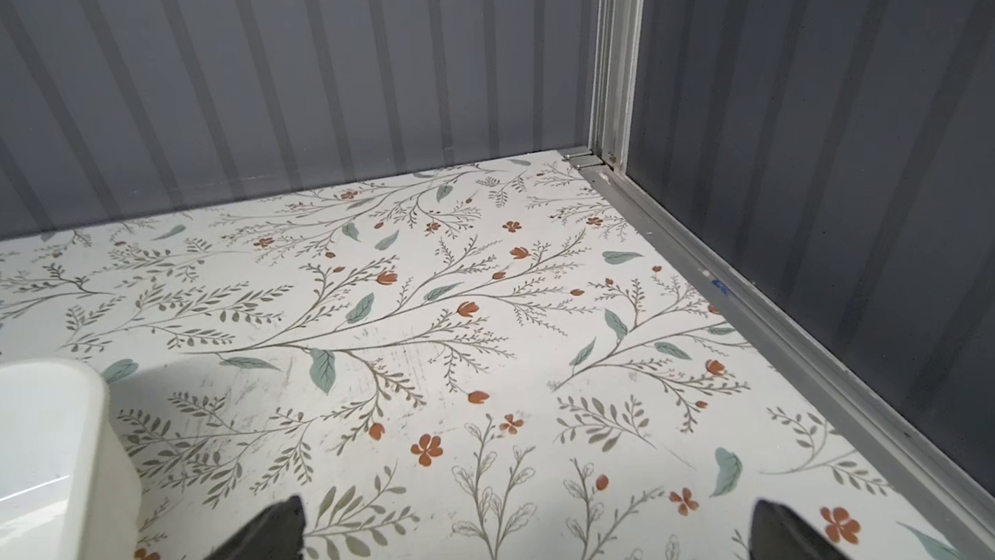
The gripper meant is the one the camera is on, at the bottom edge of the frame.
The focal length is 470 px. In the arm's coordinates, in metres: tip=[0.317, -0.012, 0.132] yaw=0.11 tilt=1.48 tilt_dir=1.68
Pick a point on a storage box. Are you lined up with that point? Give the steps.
Storage box: pixel (28, 468)
Where the gripper would land, going straight down: below the picture
Gap right in the picture ≈ -0.245 m
Gap up in the picture ≈ 0.087 m
Picture right, in the arm's axes = (cos(yaw), sin(yaw)) = (cos(0.11), sin(0.11)) = (0.994, 0.110)
Picture up, in the arm's axes = (-sin(yaw), cos(yaw)) = (-0.110, 0.994)
Move = gap right * picture right + gap up * picture up = -0.245 * (0.994, 0.110) + 0.087 * (-0.110, 0.994) = (-0.253, 0.060) m
Goal = tip + move = (0.317, -0.012) + (-0.253, 0.060) = (0.064, 0.048) m
Distance to move = sqrt((-0.253)^2 + 0.060^2) = 0.260 m
Lined up (within 0.02 m)? 0.260 >= 0.02, so no
